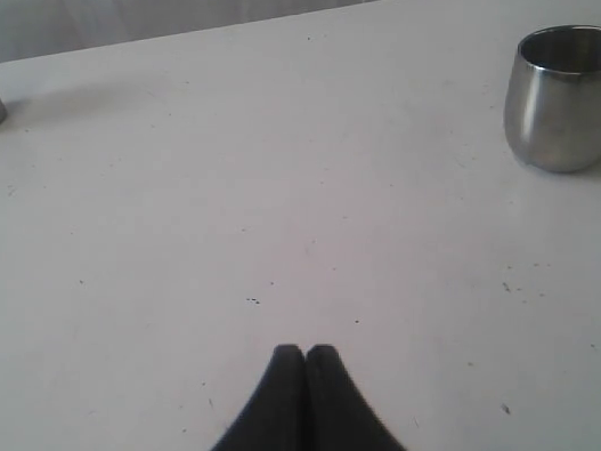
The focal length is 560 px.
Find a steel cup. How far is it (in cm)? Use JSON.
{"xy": [567, 96], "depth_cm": 33.4}
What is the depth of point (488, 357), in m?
0.268
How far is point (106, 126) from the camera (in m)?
0.527
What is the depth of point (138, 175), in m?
0.449
